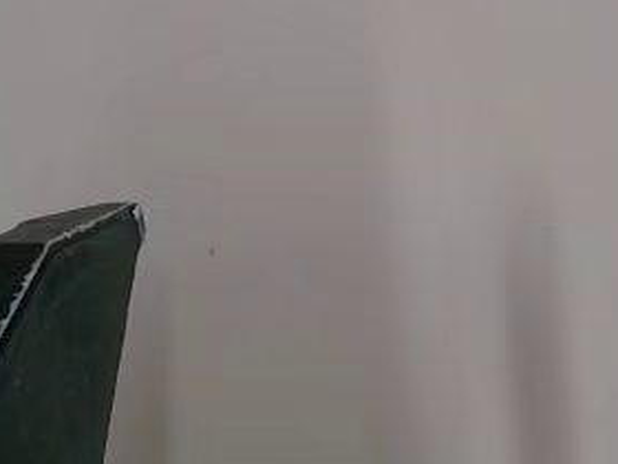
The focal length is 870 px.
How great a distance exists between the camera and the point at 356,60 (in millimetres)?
158

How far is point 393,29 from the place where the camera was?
16.1 centimetres

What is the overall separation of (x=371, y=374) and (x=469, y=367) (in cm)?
1.9

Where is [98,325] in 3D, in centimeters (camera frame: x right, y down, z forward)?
(-2.1, 0.9, 8.8)

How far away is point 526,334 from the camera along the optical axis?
16.2 centimetres

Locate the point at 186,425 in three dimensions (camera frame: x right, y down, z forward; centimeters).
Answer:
(-1.9, 3.0, 14.0)

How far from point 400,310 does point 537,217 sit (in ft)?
0.112

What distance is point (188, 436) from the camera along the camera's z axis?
0.460 feet

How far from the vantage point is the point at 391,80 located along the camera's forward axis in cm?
16.0

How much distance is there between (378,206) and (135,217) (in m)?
0.062

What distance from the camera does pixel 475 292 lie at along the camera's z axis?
16.0 cm

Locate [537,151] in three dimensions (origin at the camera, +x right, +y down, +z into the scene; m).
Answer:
(0.045, -0.016, 0.168)

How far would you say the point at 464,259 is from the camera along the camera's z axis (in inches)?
6.32

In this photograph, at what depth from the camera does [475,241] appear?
0.162m

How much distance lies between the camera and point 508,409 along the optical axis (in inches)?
6.27

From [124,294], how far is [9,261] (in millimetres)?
26
